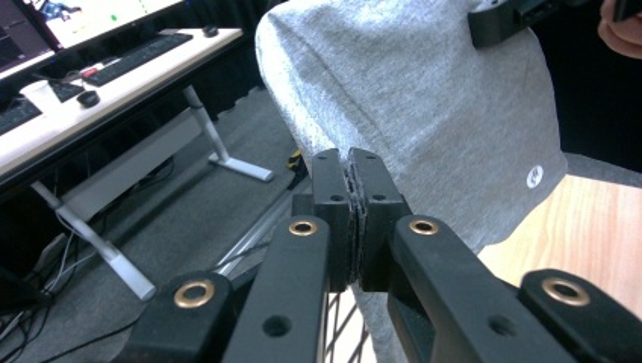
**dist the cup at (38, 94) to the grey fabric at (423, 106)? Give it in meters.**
~1.22 m.

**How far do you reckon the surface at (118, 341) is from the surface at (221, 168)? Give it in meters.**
~0.99 m.

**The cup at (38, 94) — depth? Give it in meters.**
~0.97 m.

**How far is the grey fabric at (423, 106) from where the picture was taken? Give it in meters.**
~0.18 m.

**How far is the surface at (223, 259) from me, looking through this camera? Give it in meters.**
~1.41 m.

